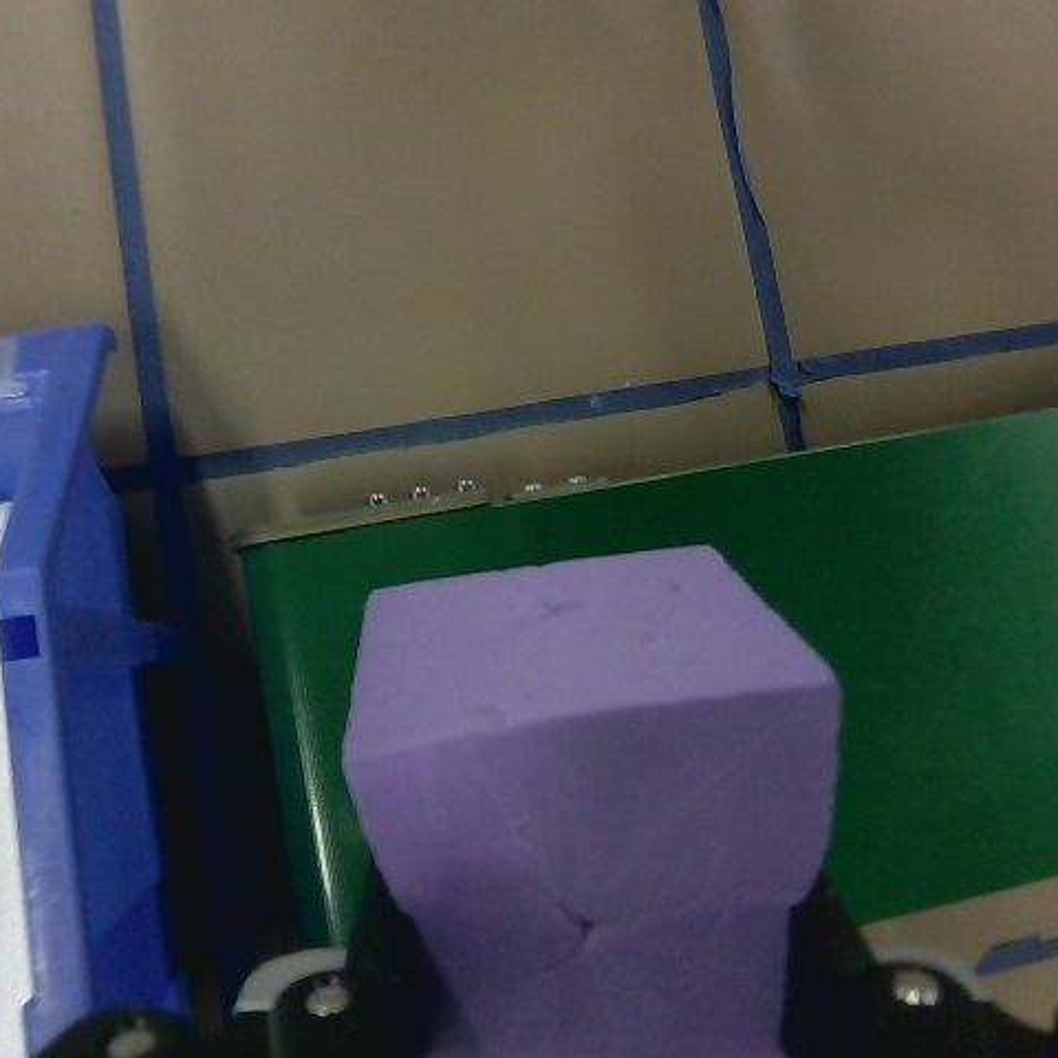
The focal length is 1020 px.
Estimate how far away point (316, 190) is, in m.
0.40
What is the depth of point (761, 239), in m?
0.41
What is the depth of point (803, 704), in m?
0.12
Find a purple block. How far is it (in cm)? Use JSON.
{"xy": [591, 752], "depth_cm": 12.3}
